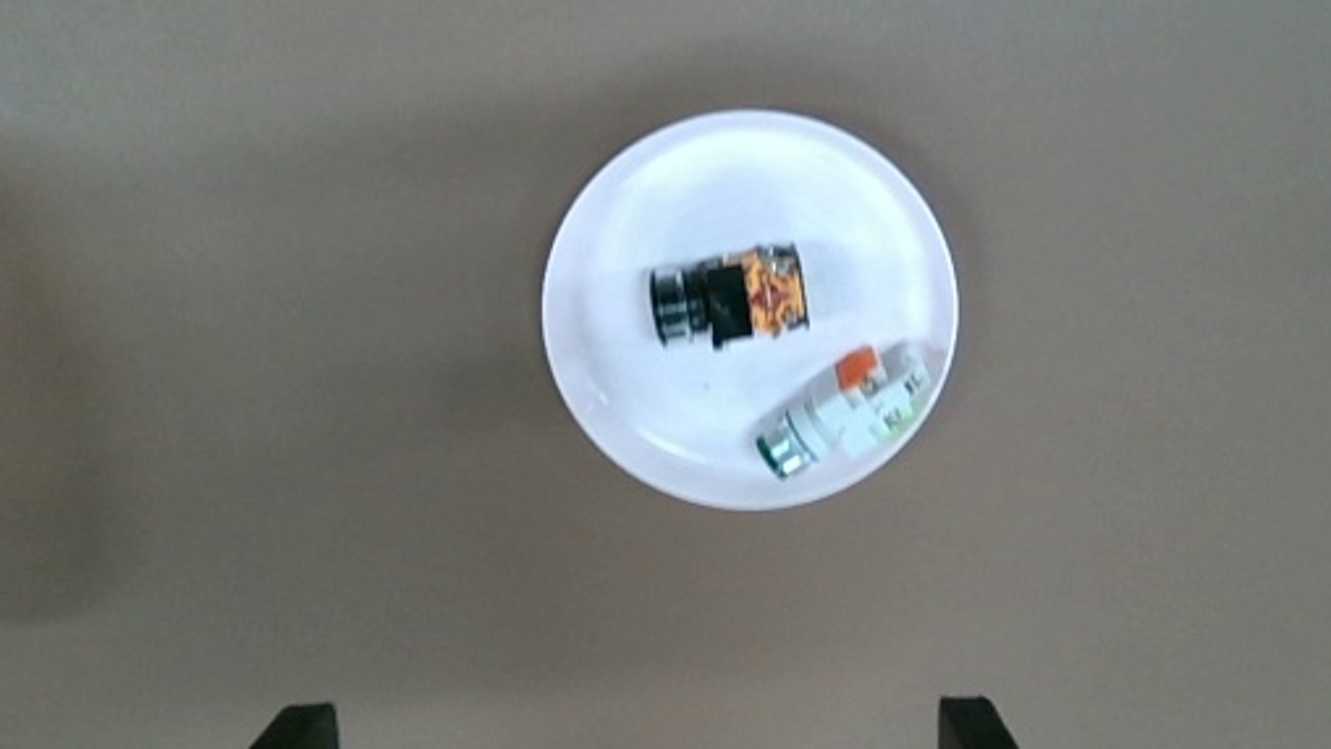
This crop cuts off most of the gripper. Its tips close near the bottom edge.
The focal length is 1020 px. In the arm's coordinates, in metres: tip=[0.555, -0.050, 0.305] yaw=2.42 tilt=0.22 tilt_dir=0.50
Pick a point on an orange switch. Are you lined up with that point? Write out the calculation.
Orange switch: pixel (734, 297)
Where the gripper would land: (722, 276)
Error right in the image ≈ 0.006 m
Error up in the image ≈ -0.008 m
Image right, in the arm's axes = (cos(yaw), sin(yaw)) = (cos(2.42), sin(2.42)) = (-0.751, 0.661)
Image up, in the arm's axes = (-sin(yaw), cos(yaw)) = (-0.661, -0.751)
Move = error right * image right + error up * image up = 0.006 * (-0.751, 0.661) + (-0.008) * (-0.661, -0.751) = (0.001, 0.010) m
Goal = tip + move = (0.555, -0.050) + (0.001, 0.010) = (0.556, -0.040) m
Length of the move = sqrt(0.001^2 + 0.010^2) = 0.010 m
Lined up (within 0.02 m)? 0.010 < 0.02, so yes
